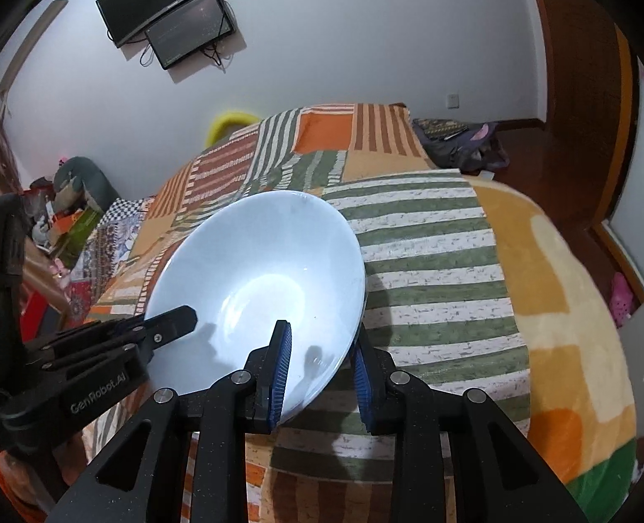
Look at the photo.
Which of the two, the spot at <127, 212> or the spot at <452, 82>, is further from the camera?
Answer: The spot at <452, 82>.
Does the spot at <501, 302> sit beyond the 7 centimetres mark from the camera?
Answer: Yes.
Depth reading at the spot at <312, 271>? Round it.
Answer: That's 16 centimetres.
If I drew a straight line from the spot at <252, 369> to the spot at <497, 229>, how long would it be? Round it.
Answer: About 19 centimetres apart.
